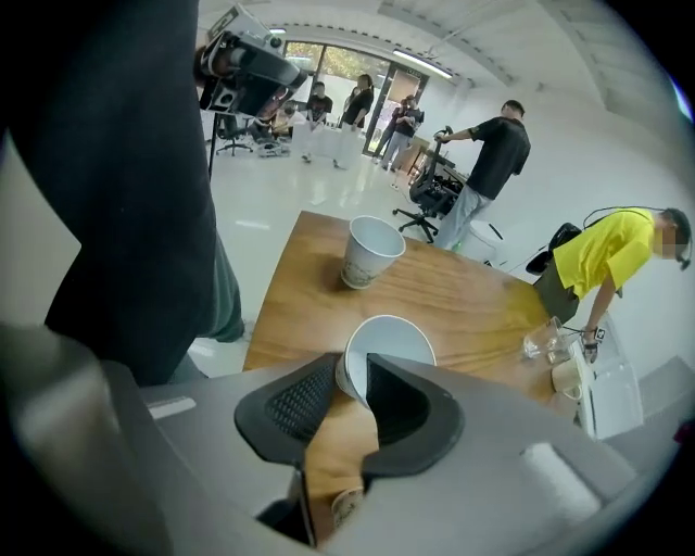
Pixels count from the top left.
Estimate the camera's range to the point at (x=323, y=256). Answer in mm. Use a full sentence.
The camera's distance to the point at (x=323, y=256) comes out to 270 mm.
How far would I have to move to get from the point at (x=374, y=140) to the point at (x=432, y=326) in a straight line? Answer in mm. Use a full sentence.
The estimated distance from the point at (x=432, y=326) to the point at (x=374, y=140) is 4792 mm.
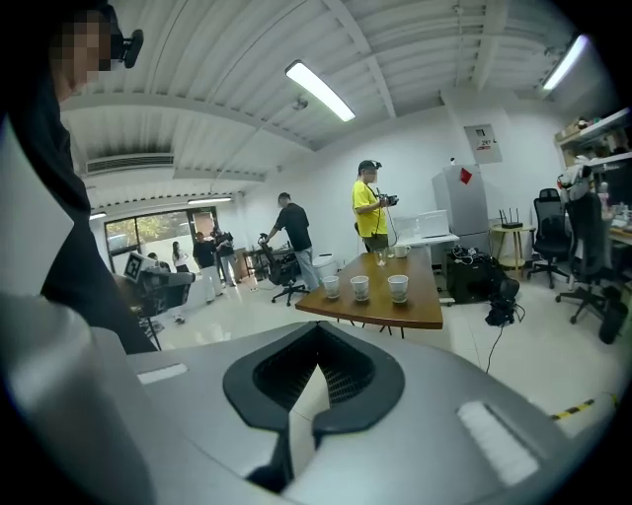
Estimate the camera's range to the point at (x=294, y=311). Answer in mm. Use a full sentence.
The camera's distance to the point at (x=294, y=311) comes out to 2031 mm.
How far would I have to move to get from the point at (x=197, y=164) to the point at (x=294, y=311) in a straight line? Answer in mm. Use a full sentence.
The estimated distance from the point at (x=294, y=311) to the point at (x=197, y=164) is 3455 mm.
